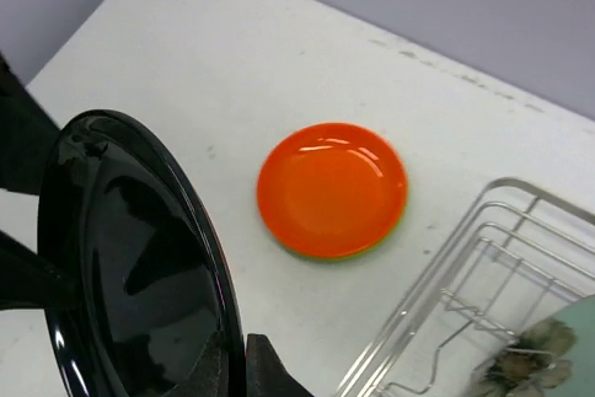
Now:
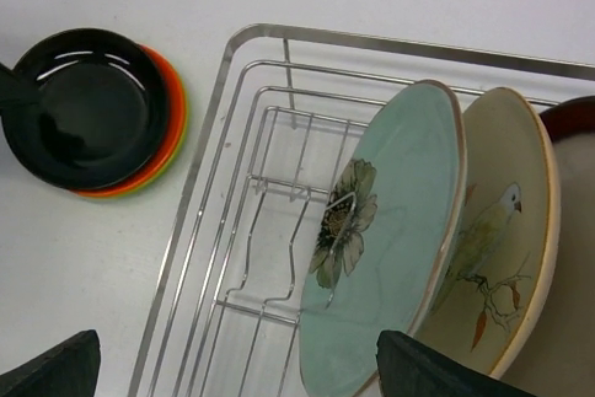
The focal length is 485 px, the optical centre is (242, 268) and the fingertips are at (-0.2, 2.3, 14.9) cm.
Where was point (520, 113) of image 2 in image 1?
out of view
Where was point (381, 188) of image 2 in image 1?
[580, 359]
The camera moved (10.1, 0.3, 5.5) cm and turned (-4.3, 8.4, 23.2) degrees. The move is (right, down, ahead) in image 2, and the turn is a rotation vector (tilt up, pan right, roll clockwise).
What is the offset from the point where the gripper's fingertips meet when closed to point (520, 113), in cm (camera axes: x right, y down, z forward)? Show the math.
In image 1: out of view, so can't triangulate
Depth by eye ≈ 23.0 cm
Right of the camera ≈ 13.4 cm
Down from the camera ≈ -7.5 cm
From the fingertips = (right, down, depth) − fingertips = (13.4, -7.5, 23.0) − (-0.2, 2.3, 14.9) = (13.6, -9.8, 8.1) cm
Between the fingers? no
